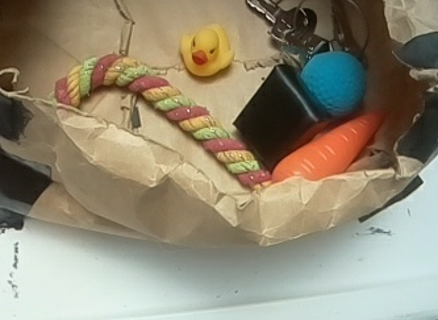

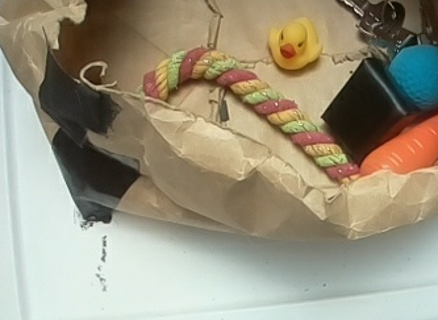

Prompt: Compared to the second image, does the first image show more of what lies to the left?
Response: no

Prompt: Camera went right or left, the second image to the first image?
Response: right

